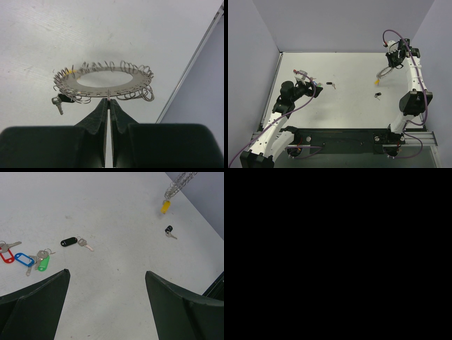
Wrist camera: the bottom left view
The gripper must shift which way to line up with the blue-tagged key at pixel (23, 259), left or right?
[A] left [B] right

A

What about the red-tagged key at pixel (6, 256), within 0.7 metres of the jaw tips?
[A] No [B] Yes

B

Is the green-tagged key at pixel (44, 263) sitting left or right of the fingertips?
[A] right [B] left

B

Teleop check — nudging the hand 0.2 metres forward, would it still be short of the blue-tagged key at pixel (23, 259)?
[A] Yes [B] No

B

